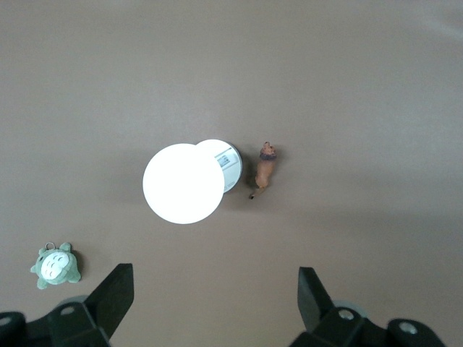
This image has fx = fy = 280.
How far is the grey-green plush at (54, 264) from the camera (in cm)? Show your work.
True span ≈ 11.3 cm
Edge pixels: (30, 269), (77, 260)
Span in the image = √((77 - 30)² + (269 - 260)²) = 48 px
Depth = focal length · true span / span in the image = 280 · 11.3 / 48 = 65.9 cm
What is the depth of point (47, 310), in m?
0.713
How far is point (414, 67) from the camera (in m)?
0.552
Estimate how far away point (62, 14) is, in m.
0.624
